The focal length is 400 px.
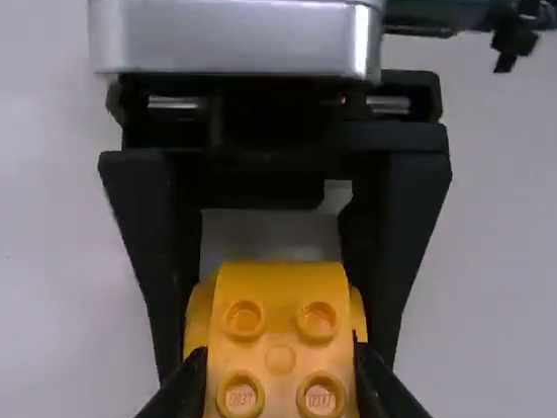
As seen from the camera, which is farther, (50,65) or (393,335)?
(50,65)

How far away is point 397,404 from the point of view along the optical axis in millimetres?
64

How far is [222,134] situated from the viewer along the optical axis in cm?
10.6

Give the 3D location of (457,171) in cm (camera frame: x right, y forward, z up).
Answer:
(8.8, 19.4, 1.8)

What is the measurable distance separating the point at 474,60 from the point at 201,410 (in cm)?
25.6

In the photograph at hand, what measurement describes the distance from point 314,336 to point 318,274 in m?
0.018

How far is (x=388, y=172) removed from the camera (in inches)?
4.30

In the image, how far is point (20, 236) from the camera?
168 millimetres

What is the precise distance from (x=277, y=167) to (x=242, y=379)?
2.51 inches

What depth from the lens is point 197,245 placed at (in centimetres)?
15.1

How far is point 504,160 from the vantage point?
7.87 inches

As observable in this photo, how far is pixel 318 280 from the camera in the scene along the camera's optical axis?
0.098 metres

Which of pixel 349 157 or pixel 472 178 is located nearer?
pixel 349 157

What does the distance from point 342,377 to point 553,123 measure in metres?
0.208

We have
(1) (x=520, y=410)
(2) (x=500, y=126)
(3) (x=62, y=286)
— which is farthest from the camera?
(2) (x=500, y=126)

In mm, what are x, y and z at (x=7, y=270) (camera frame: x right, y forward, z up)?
(-110, 158, -25)

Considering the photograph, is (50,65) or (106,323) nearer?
(106,323)

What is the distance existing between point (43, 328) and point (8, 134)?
0.112 m

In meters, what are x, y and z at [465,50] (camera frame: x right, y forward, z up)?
(0.119, 0.253, 0.101)

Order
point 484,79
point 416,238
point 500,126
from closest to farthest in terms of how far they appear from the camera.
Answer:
1. point 416,238
2. point 500,126
3. point 484,79

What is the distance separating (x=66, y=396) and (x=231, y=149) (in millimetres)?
103

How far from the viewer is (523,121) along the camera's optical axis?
0.710 ft

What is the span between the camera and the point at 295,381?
0.083m
